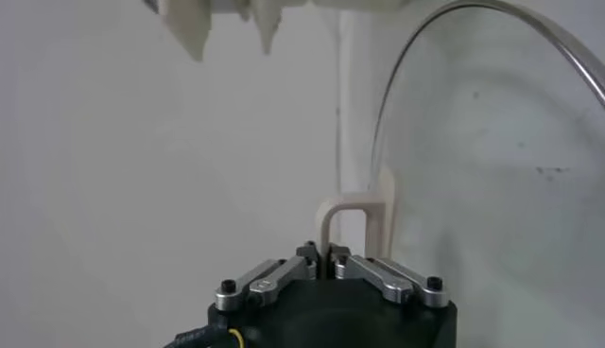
depth reading for point (418,190) ... 270 millimetres.
true distance point (418,190) to point (100,143) ... 551 millimetres.
point (205,59) vs point (430,146) nearer ... Point (430,146).
